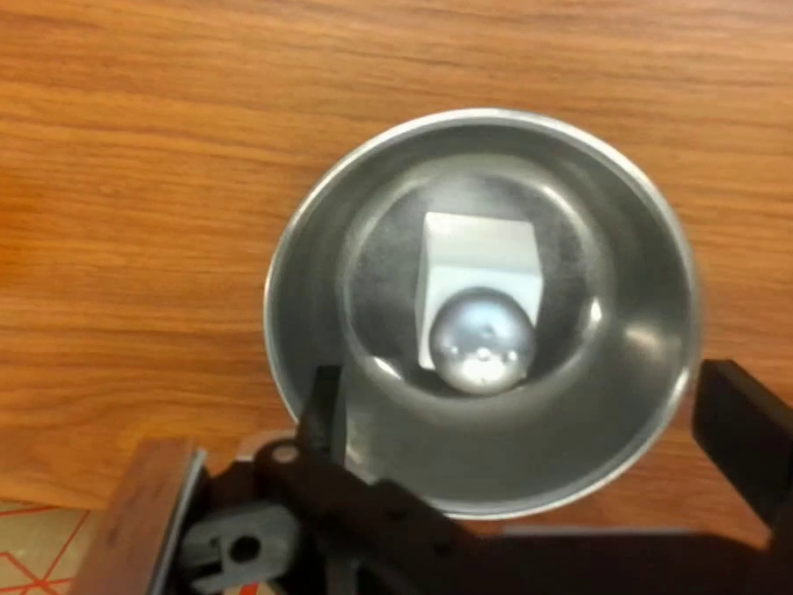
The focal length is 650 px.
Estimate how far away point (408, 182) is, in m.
0.20
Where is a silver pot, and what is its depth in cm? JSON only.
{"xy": [591, 430], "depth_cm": 20.2}
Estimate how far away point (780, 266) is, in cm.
21.2
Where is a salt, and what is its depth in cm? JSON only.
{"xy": [480, 244], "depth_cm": 19.5}
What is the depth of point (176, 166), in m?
0.22
